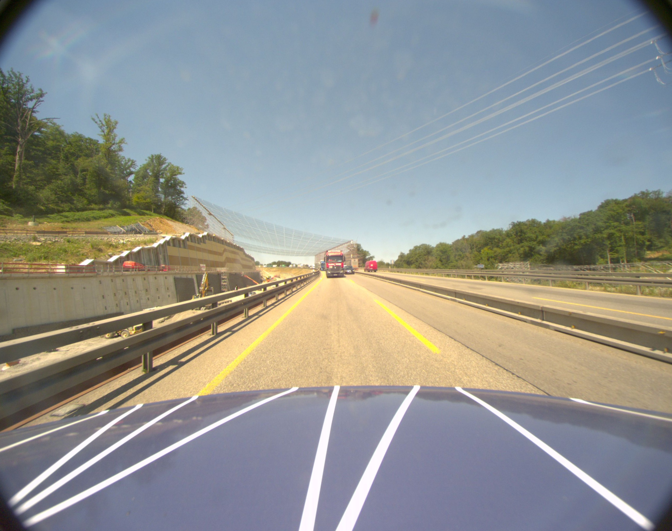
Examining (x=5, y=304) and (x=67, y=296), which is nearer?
(x=5, y=304)

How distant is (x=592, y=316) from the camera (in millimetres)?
6885

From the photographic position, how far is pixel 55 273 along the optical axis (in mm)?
28259

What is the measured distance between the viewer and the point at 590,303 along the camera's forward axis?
8.88 meters

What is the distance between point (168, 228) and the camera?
259 feet

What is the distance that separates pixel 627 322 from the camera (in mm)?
6160

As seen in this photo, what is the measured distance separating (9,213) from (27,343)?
43755 mm

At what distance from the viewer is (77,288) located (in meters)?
30.8

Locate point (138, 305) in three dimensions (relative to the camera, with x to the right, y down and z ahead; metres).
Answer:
(-35.26, 6.52, 41.86)

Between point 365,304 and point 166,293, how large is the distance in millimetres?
53436

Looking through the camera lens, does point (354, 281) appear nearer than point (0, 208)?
Yes

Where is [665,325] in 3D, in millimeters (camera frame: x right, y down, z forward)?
(8090, 1413, 5819)

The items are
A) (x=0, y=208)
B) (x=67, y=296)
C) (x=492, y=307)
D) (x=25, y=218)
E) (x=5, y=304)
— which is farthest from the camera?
(x=25, y=218)

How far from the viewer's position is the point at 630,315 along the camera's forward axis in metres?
6.97

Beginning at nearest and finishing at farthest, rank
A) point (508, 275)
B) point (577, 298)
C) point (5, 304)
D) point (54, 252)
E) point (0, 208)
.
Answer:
point (577, 298), point (508, 275), point (5, 304), point (54, 252), point (0, 208)

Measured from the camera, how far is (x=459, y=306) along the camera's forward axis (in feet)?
29.8

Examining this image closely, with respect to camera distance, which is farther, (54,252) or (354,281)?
(54,252)

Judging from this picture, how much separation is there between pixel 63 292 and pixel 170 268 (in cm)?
2883

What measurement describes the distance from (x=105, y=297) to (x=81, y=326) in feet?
18.8

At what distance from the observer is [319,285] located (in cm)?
2123

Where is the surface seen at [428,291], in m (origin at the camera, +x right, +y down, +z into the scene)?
(4.77, 1.21, 12.37)

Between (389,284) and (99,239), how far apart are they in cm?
5433

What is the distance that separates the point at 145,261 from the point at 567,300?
209ft
